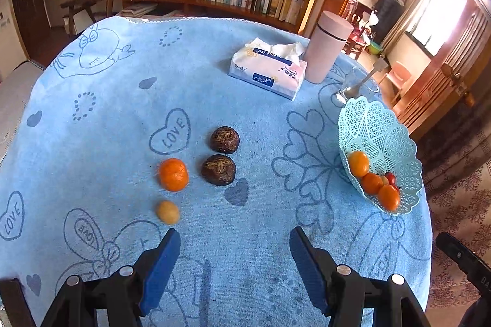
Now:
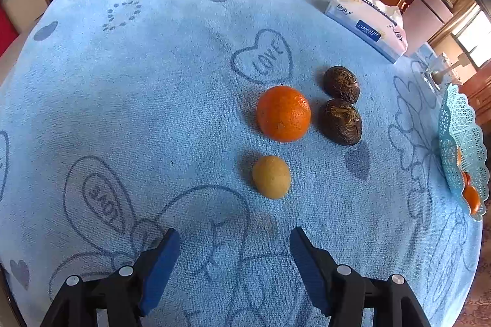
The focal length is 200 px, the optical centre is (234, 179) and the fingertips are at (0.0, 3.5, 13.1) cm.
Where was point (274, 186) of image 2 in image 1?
[167, 217]
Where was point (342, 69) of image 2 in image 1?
[222, 129]
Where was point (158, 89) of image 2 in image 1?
[109, 166]
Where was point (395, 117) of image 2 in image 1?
[283, 150]
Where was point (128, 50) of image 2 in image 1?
[90, 138]
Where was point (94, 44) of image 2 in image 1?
[69, 132]
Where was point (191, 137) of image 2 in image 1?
[128, 194]
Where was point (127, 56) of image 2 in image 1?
[90, 143]
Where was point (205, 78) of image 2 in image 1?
[134, 157]
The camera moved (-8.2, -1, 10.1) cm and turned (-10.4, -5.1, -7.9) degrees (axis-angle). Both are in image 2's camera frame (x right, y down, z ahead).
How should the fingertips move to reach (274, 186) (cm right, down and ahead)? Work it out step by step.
Match in image 1: (167, 217)
Lens distortion: small
With the camera's turn undone = (167, 217) rotated by (10.4, 5.1, 7.9) degrees = (185, 172)
Shift in x = 185 − 274 = -89 px
Pixels from centre = 185 − 234 = -49 px
Depth = (focal length × move right − pixels from centre × move ahead) ÷ shift = (200 × (-8.2) − (-49) × 10.1) ÷ (-89) = (-1640 − (-494.9)) ÷ (-89) = -1145.1 ÷ (-89) = 12.9 cm
Right of the camera = (x − centre x) × depth ÷ focal length = (274 − 234) × 12.9 ÷ 200 = 2.6 cm
Down from the camera = (y − centre y) × depth ÷ focal length = (186 − 179) × 12.9 ÷ 200 = 0.5 cm
Offset = (right, down, depth) − fingertips = (2.6, 0.5, 12.9) − (0.0, 3.5, 13.1) = (2.6, -3.0, -0.2) cm
Would the fingertips close on that exact spot? no
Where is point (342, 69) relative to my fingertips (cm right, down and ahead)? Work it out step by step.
Match in image 1: (222, 129)
Lens distortion: too large to triangulate
Depth by eye ≈ 14.8 cm
Right of the camera ≈ 10.1 cm
Down from the camera ≈ -10.4 cm
Offset = (right, down, depth) − fingertips = (10.1, -10.4, 14.8) − (0.0, 3.5, 13.1) = (10.1, -13.9, 1.7) cm
Would the fingertips close on that exact spot? no
